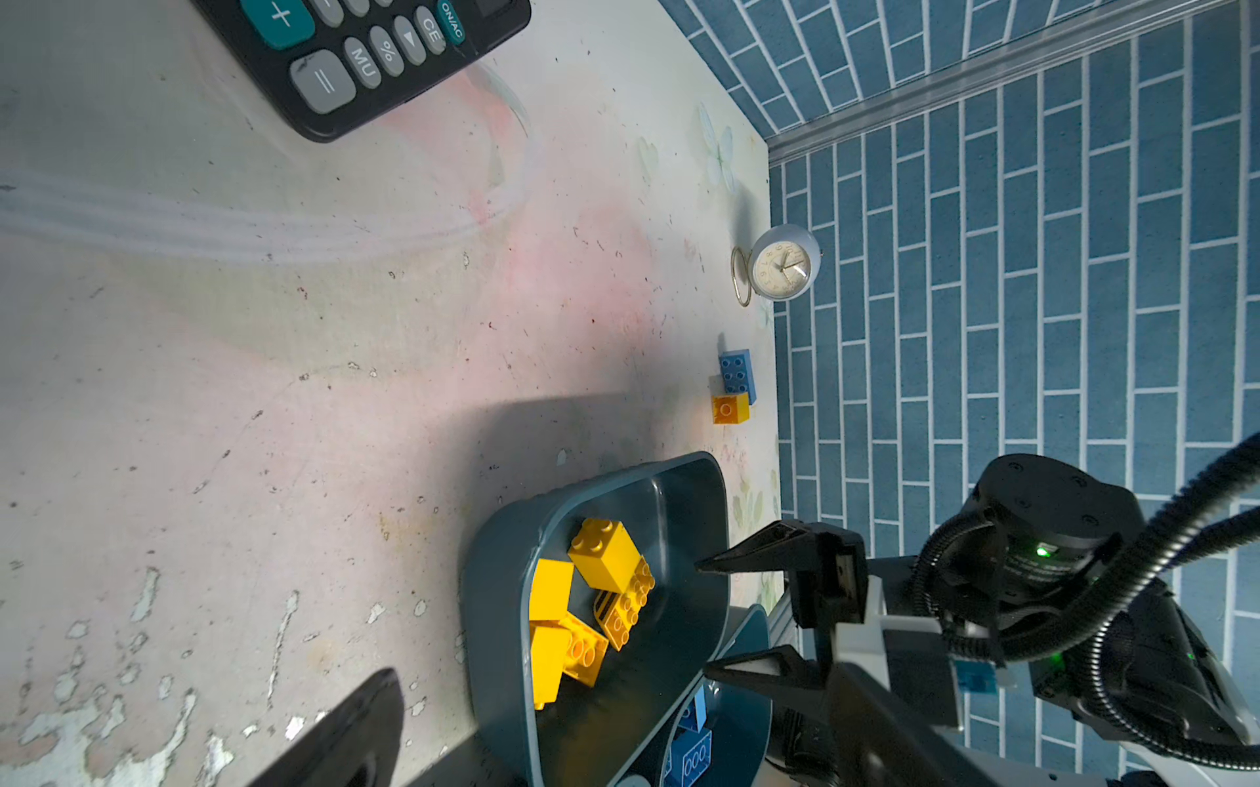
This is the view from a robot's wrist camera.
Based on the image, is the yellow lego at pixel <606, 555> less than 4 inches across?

Yes.

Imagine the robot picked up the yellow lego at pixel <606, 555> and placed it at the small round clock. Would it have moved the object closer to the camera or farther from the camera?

Farther.

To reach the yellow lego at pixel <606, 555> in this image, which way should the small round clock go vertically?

Down.

